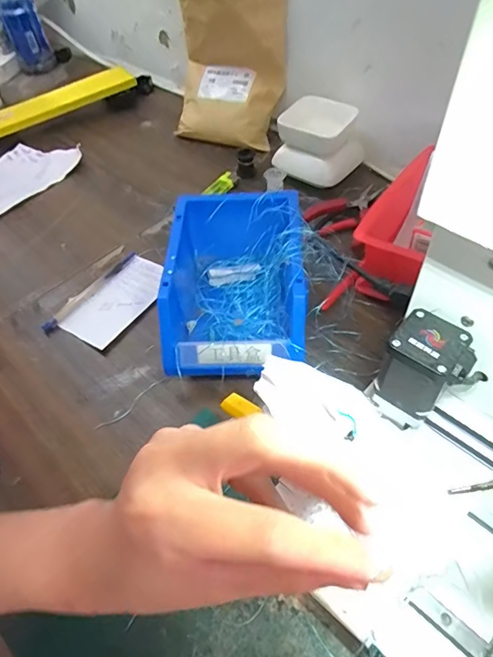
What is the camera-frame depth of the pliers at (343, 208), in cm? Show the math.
Opposite edges: (302, 214), (385, 187)
Actual size parallel to the image plane ≈ 10.3 cm
Size in pixels = √((385 − 302)² + (214 − 187)²) = 87 px
Focal length ≈ 450 px
Distance = focal length × actual size ÷ size in pixels = 450 × 10.3 ÷ 87 = 53.3 cm
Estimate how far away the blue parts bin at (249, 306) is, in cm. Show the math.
Opposite edges: (231, 193), (231, 376)
Actual size parallel to the image plane ≈ 17.4 cm
Size in pixels = 376 − 193 = 183 px
Distance = focal length × actual size ÷ size in pixels = 450 × 17.4 ÷ 183 = 42.8 cm
